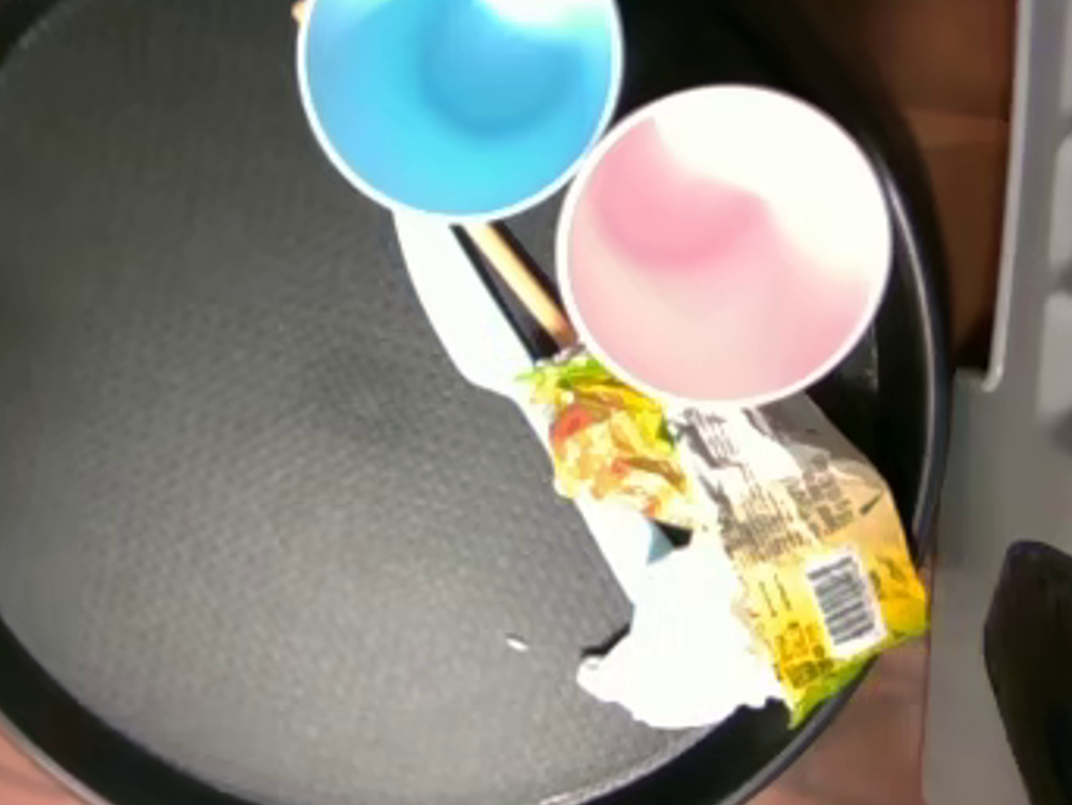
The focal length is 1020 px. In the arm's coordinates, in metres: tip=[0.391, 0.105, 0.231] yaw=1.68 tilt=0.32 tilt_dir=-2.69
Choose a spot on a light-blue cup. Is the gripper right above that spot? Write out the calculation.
Light-blue cup: at (462, 57)
Going straight down, the gripper lands at: (554, 274)
Error right in the image ≈ -0.029 m
Error up in the image ≈ 0.068 m
Image right, in the arm's axes = (cos(yaw), sin(yaw)) = (cos(1.68), sin(1.68)) = (-0.109, 0.994)
Image up, in the arm's axes = (-sin(yaw), cos(yaw)) = (-0.994, -0.109)
Move = error right * image right + error up * image up = -0.029 * (-0.109, 0.994) + 0.068 * (-0.994, -0.109) = (-0.064, -0.036) m
Goal = tip + move = (0.391, 0.105) + (-0.064, -0.036) = (0.327, 0.069) m
Length of the move = sqrt((-0.064)^2 + (-0.036)^2) = 0.073 m
Lined up (within 0.02 m)? 0.073 >= 0.02, so no
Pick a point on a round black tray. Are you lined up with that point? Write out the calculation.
Round black tray: at (280, 584)
Going straight down, the gripper lands at: (554, 274)
Error right in the image ≈ -0.095 m
Error up in the image ≈ -0.112 m
Image right, in the arm's axes = (cos(yaw), sin(yaw)) = (cos(1.68), sin(1.68)) = (-0.109, 0.994)
Image up, in the arm's axes = (-sin(yaw), cos(yaw)) = (-0.994, -0.109)
Move = error right * image right + error up * image up = -0.095 * (-0.109, 0.994) + (-0.112) * (-0.994, -0.109) = (0.122, -0.082) m
Goal = tip + move = (0.391, 0.105) + (0.122, -0.082) = (0.513, 0.023) m
Length of the move = sqrt(0.122^2 + (-0.082)^2) = 0.147 m
Lined up (within 0.02 m)? 0.147 >= 0.02, so no
